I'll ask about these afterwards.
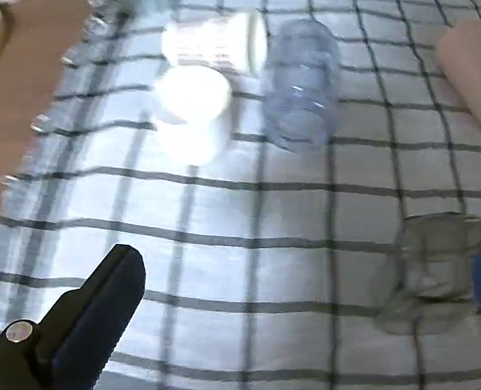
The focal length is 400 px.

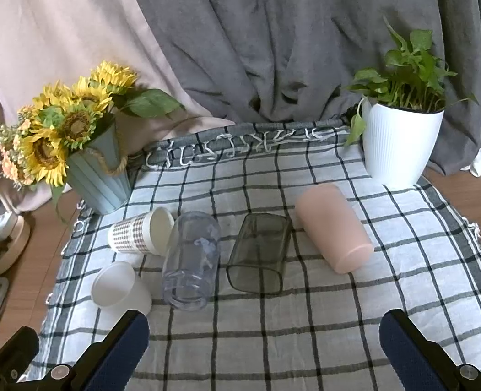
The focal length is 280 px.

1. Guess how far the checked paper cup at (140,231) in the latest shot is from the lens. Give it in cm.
37.6 cm
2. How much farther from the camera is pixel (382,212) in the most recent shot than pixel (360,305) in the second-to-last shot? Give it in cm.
12.6 cm
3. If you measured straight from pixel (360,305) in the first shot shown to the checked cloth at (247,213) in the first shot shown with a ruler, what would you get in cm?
11.5 cm
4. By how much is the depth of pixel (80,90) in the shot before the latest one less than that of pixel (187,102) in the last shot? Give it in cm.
18.1 cm
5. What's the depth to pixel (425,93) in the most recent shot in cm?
35.5 cm
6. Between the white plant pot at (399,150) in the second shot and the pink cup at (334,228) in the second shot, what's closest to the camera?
The pink cup
